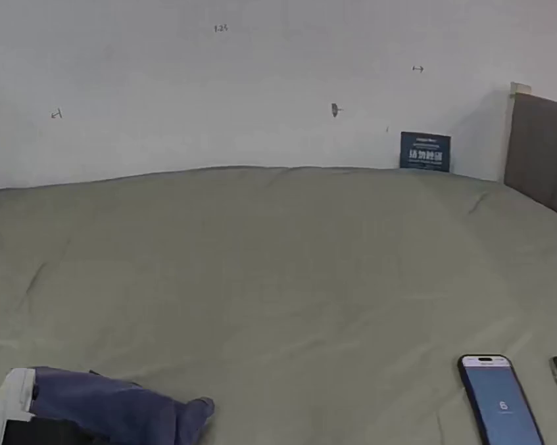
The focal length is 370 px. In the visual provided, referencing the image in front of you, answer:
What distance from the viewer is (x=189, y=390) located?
35.2 cm

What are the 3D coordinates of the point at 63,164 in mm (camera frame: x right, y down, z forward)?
(-803, -265, 1287)

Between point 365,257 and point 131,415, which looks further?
point 365,257

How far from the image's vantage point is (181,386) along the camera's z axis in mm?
357

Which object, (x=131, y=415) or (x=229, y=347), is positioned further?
(x=229, y=347)

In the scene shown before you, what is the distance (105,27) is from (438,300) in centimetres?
125.6

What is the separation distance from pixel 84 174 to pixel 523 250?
138.5 cm

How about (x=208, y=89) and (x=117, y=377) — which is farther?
(x=208, y=89)

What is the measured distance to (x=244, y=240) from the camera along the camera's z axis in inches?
26.81

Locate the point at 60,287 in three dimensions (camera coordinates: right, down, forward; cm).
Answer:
(-36.0, 9.3, 54.2)

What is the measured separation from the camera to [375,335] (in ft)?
1.45

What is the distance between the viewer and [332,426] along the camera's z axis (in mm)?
318

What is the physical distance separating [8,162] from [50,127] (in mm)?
274

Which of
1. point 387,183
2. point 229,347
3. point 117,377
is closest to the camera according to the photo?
point 117,377

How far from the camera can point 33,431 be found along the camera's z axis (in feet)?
0.60

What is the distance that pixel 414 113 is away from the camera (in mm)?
1194

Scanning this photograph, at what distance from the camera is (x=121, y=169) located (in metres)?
1.29

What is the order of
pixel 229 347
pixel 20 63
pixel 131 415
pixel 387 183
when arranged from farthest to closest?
pixel 20 63 → pixel 387 183 → pixel 229 347 → pixel 131 415

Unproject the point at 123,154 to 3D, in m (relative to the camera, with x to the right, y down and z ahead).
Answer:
(-0.541, -0.266, 1.271)

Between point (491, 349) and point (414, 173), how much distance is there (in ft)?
2.61

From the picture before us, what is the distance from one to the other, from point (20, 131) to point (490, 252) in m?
1.56

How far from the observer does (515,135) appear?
105.3cm

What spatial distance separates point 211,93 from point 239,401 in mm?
1062
